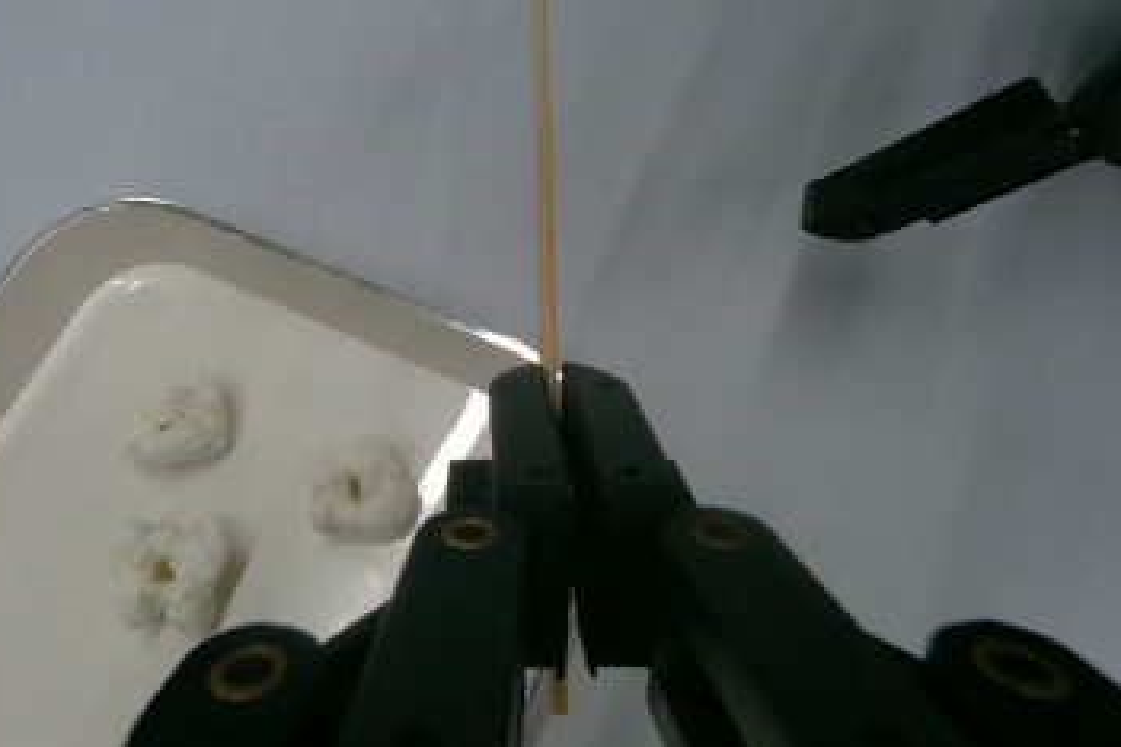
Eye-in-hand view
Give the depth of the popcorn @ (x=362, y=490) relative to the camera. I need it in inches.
Close to 5.8 inches.

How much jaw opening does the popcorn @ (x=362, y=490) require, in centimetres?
Just about 2.3 centimetres.

